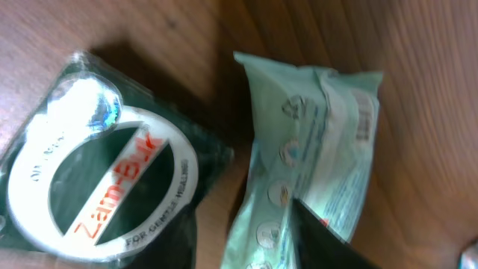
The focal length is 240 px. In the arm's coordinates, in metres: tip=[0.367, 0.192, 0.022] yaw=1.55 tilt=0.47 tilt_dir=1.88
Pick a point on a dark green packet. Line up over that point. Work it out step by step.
Dark green packet: pixel (104, 186)
Where the gripper would land: (210, 187)
Offset right in the picture: about -0.043 m
Offset up in the picture: about 0.022 m
Picture right, in the arm's axes = (cos(yaw), sin(yaw)) = (cos(1.55), sin(1.55)) = (0.021, 1.000)
Picture up, in the arm's axes = (-sin(yaw), cos(yaw)) = (-1.000, 0.021)
Move = offset right * picture right + offset up * picture up = -0.043 * (0.021, 1.000) + 0.022 * (-1.000, 0.021) = (-0.023, -0.043) m
Goal = tip + move = (0.367, 0.192) + (-0.023, -0.043) = (0.344, 0.149) m
Distance to move = sqrt((-0.023)^2 + (-0.043)^2) = 0.049 m
Already lined up (within 0.02 m)? 0.049 >= 0.02, so no
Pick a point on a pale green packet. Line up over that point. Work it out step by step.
Pale green packet: pixel (317, 142)
Where the gripper would land: (210, 187)
Offset right in the picture: about 0.031 m
Offset up in the picture: about 0.031 m
Picture right, in the arm's axes = (cos(yaw), sin(yaw)) = (cos(1.55), sin(1.55)) = (0.021, 1.000)
Picture up, in the arm's axes = (-sin(yaw), cos(yaw)) = (-1.000, 0.021)
Move = offset right * picture right + offset up * picture up = 0.031 * (0.021, 1.000) + 0.031 * (-1.000, 0.021) = (-0.030, 0.032) m
Goal = tip + move = (0.367, 0.192) + (-0.030, 0.032) = (0.337, 0.224) m
Distance to move = sqrt((-0.030)^2 + 0.032^2) = 0.044 m
Already lined up (within 0.02 m)? 0.044 >= 0.02, so no
